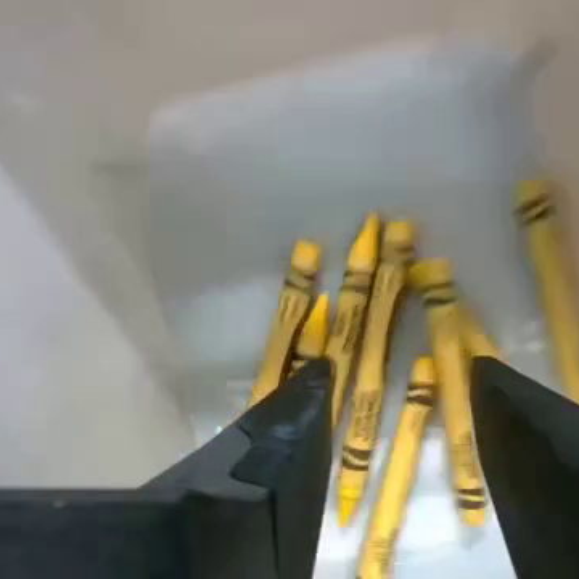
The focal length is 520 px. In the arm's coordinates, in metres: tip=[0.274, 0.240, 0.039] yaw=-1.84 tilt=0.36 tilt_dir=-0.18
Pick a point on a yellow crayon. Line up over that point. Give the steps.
Yellow crayon: pixel (396, 251)
Where the gripper would land: (399, 360)
Gap right in the image ≈ -0.001 m
Gap up in the image ≈ 0.032 m
Image right, in the arm's axes = (cos(yaw), sin(yaw)) = (cos(-1.84), sin(-1.84)) = (-0.266, -0.964)
Image up, in the arm's axes = (-sin(yaw), cos(yaw)) = (0.964, -0.266)
Move = gap right · image right + gap up · image up = -0.001 · (-0.266, -0.964) + 0.032 · (0.964, -0.266) = (0.031, -0.008) m
Goal = tip + move = (0.274, 0.240) + (0.031, -0.008) = (0.305, 0.232) m
Length of the move = √(0.031² + (-0.008)²) = 0.032 m
Already lined up (within 0.02 m)? 0.032 ≥ 0.02, so no
